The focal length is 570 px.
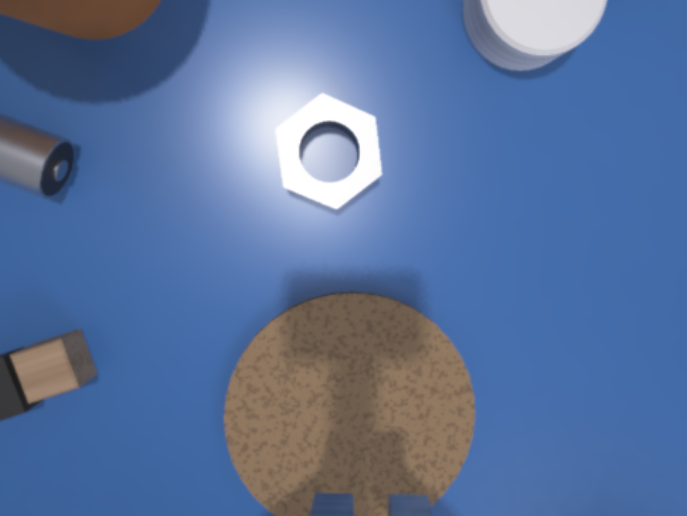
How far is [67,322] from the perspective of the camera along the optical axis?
20.3cm

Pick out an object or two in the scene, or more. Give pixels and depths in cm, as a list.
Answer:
- cylinder (530, 21): 17.8 cm
- cube (54, 366): 18.7 cm
- nut (337, 119): 18.5 cm
- coaster (349, 407): 20.7 cm

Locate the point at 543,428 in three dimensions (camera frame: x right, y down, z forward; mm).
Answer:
(76, 65, 216)

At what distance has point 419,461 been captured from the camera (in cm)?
21.0

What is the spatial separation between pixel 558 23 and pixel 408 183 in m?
0.07

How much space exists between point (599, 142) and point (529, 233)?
4.2 centimetres

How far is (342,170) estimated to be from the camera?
0.20 m

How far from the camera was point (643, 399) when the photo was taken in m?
0.22

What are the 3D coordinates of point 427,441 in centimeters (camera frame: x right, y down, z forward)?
(3.1, 6.8, 21.0)

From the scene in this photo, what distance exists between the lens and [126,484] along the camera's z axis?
0.21 metres

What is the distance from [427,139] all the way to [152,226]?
10.2 centimetres

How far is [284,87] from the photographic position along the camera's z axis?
20.0 cm

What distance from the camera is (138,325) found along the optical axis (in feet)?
0.67

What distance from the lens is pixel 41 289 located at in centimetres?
20.2

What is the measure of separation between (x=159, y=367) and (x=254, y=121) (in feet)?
0.31

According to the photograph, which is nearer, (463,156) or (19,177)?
(19,177)

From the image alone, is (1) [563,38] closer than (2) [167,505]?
Yes
